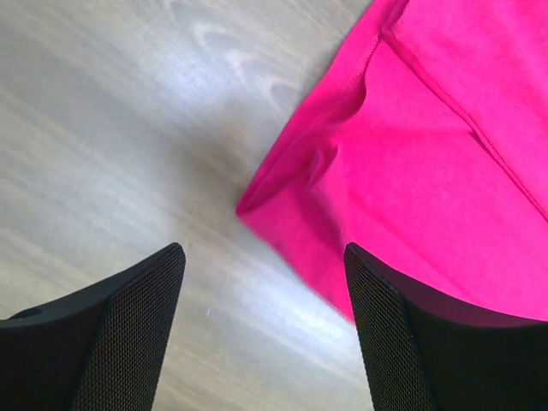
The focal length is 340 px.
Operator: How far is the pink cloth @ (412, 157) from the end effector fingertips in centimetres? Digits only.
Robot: 12.4
